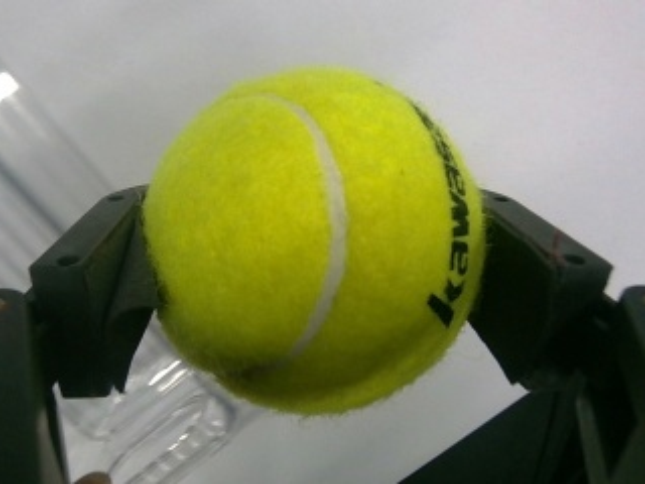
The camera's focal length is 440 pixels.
* **depth of the yellow tennis ball near x=311, y=236:** 6.0 centimetres.
* **range to pixel x=533, y=458:** 25.8 centimetres.
* **pixel x=293, y=357 camera depth:** 6.6 centimetres.
* **pixel x=402, y=400 depth (from camera):** 23.9 centimetres.
